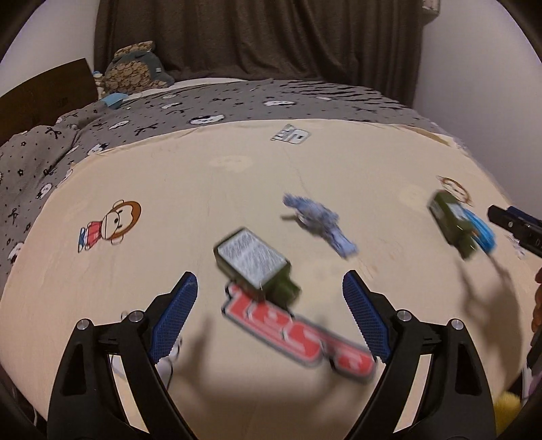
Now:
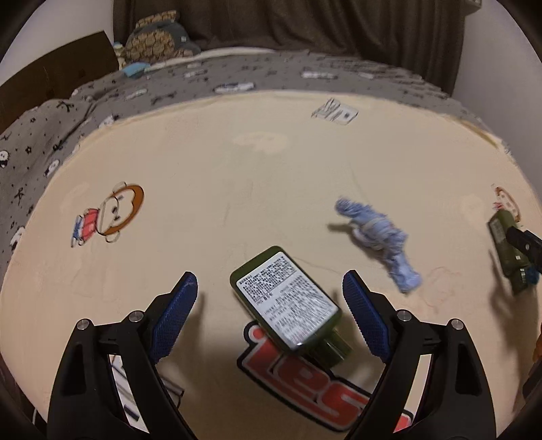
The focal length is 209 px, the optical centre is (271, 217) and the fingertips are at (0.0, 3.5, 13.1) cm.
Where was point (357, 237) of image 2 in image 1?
[303, 222]
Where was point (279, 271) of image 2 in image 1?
[245, 240]
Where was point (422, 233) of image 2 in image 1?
[361, 216]
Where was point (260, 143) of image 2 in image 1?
[230, 164]
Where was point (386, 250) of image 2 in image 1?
[323, 227]
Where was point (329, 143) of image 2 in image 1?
[284, 159]
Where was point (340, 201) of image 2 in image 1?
[285, 196]
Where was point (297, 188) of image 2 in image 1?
[259, 194]
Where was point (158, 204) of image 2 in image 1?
[153, 214]
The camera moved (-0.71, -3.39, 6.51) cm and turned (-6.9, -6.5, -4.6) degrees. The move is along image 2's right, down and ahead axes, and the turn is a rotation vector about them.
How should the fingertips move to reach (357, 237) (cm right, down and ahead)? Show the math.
Same point in image 1: (303, 222)
Lens distortion: small
With the camera's turn undone = (303, 222) rotated by (6.9, 6.5, 4.6) degrees = (328, 200)
Disparity in y = 200 - 237 = -37 px
Pixels from centre = 200 - 217 = -17 px
Depth = (focal length * move down - pixels from centre * move ahead) / disparity = (209 * (-3.39) - (-17) * 6.51) / (-37) = (-708.51 - (-110.67)) / (-37) = -597.84 / (-37) = 16.2 cm
Right of the camera ≈ 7.2 cm
Down from the camera ≈ 1.6 cm
Offset = (right, down, depth) - fingertips = (7.2, 1.6, 16.2) - (0.0, 3.5, 13.1) = (7.2, -1.9, 3.1) cm
Between the fingers? no
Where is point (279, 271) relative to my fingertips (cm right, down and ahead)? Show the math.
Same point in image 1: (245, 240)
Lens distortion: small
With the camera's turn undone = (245, 240) rotated by (6.9, 6.5, 4.6) degrees = (268, 213)
Disparity in y = 213 - 271 = -58 px
Pixels from centre = 213 - 217 = -4 px
Depth = (focal length * move down - pixels from centre * move ahead) / disparity = (209 * (-3.39) - (-4) * 6.51) / (-58) = (-708.51 - (-26.04)) / (-58) = -682.47 / (-58) = 11.8 cm
Right of the camera = (x - centre x) * depth / focal length = (279 - 271) * 11.8 / 209 = 0.5 cm
Down from the camera = (y - centre y) * depth / focal length = (271 - 217) * 11.8 / 209 = 3.0 cm
Offset = (right, down, depth) - fingertips = (0.5, 3.0, 11.8) - (0.0, 3.5, 13.1) = (0.5, -0.5, -1.3) cm
Between the fingers? yes
